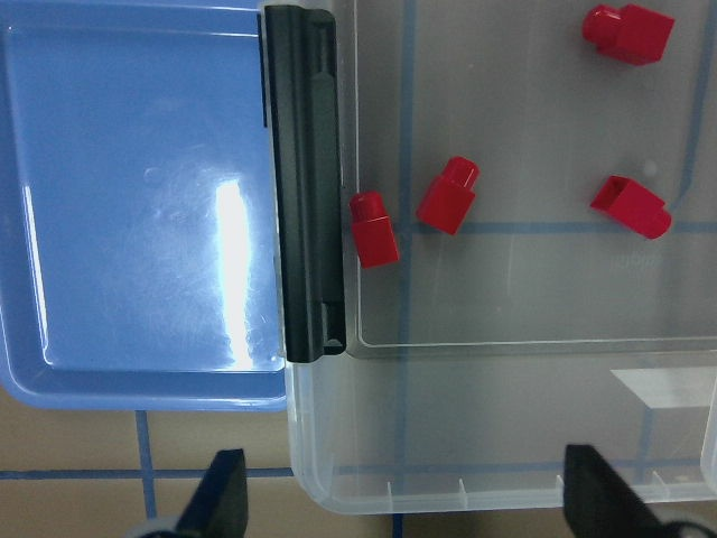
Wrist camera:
the point at (141, 239) distance from lens (mm) = 435
depth of the point at (631, 188) (mm) = 408
estimated depth of the point at (217, 226) (mm) = 434
depth to the point at (3, 268) (mm) = 415
